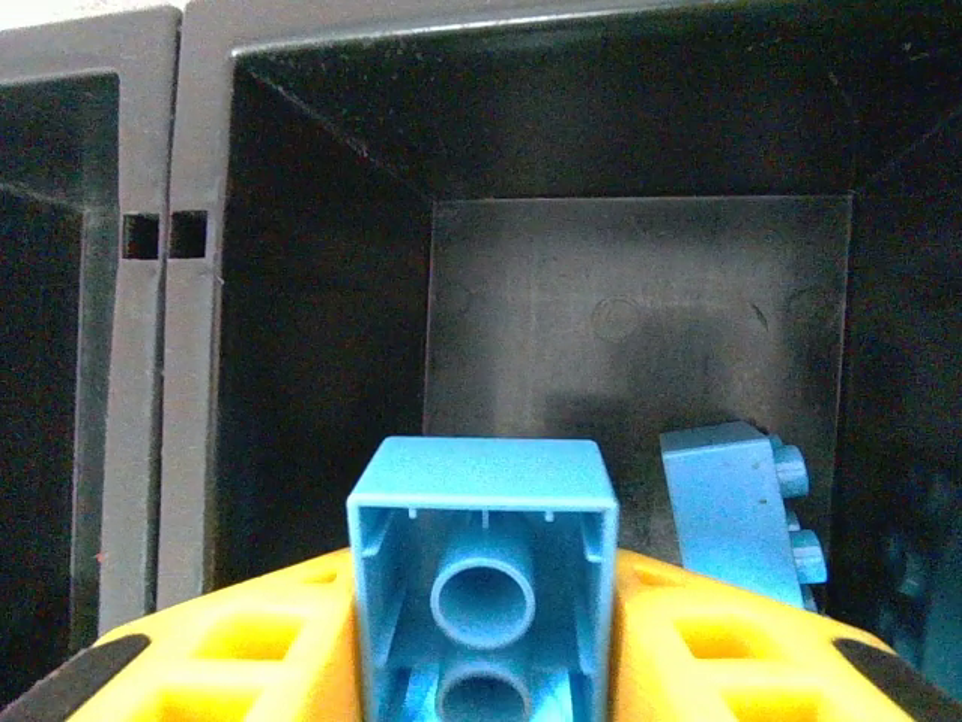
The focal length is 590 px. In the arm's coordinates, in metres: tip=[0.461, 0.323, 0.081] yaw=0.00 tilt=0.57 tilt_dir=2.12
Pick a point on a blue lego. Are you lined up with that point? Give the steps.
Blue lego: at (483, 537)
Going straight down, the gripper lands at: (489, 577)
Error right in the image: about 0.005 m
Error up in the image: about 0.011 m
Image right, in the arm's axes = (cos(yaw), sin(yaw)) = (cos(0.00), sin(0.00)) = (1.000, 0.000)
Image up, in the arm's axes = (-sin(yaw), cos(yaw)) = (0.000, 1.000)
Move = error right * image right + error up * image up = 0.005 * (1.000, 0.000) + 0.011 * (0.000, 1.000) = (0.005, 0.011) m
New position = tip + move = (0.461, 0.323) + (0.005, 0.011) = (0.466, 0.334) m
Length of the move = sqrt(0.005^2 + 0.011^2) = 0.012 m
Lined up (within 0.02 m)? 0.012 < 0.02, so yes
